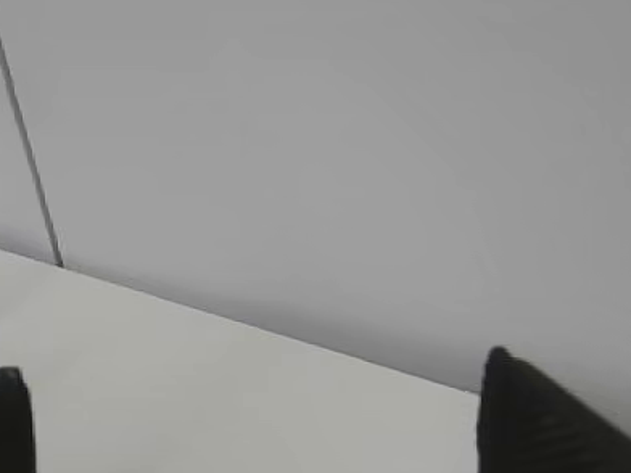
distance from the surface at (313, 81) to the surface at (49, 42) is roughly 7.0in
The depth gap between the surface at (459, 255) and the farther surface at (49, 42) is 2.5in.
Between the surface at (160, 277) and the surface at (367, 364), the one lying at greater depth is the surface at (160, 277).
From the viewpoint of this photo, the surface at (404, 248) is 16.3in away.
